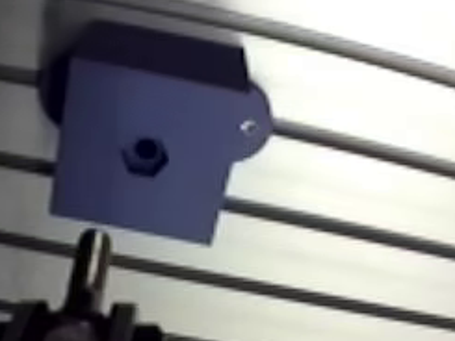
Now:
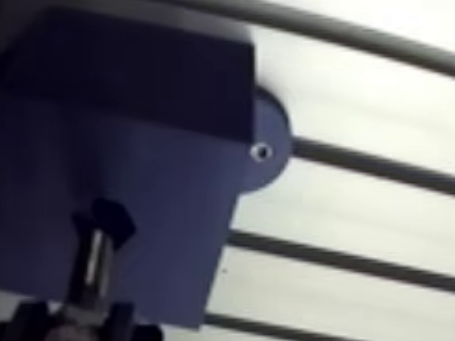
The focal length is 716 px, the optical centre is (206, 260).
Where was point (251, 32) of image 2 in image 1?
[242, 38]
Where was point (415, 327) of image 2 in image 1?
[374, 281]
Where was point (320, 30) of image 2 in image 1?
[291, 38]
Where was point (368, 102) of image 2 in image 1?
[327, 90]
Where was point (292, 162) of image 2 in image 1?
[272, 138]
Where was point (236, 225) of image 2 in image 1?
[229, 191]
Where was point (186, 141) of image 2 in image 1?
[205, 92]
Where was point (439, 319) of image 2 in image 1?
[393, 274]
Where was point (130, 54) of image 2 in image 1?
[160, 47]
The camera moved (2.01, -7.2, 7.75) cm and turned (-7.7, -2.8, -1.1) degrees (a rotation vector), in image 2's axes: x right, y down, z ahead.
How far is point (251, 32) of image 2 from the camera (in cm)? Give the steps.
In image 1: (242, 38)
Lens distortion: too large to triangulate
Depth by eye ≈ 24.0 cm
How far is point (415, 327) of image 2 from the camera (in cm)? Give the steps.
In image 1: (374, 281)
Lens distortion: too large to triangulate
Depth by eye ≈ 32.8 cm
